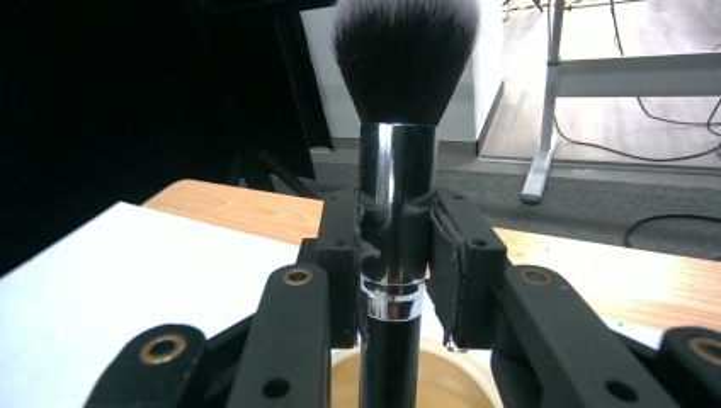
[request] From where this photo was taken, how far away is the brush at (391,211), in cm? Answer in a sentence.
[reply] From the viewpoint of this photo, the brush at (391,211) is 9.1 cm away.
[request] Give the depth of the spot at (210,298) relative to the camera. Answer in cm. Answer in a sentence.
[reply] The spot at (210,298) appears at a camera distance of 33.9 cm.
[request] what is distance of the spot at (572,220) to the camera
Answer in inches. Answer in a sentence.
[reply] The z-distance from the camera to the spot at (572,220) is 47.8 in.
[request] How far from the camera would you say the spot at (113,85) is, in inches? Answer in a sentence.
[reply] The spot at (113,85) has a depth from the camera of 41.8 in.
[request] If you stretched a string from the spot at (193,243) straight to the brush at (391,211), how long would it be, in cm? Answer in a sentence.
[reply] The real-world distance between the spot at (193,243) and the brush at (391,211) is approximately 37.9 cm.
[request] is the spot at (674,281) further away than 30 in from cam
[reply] nope
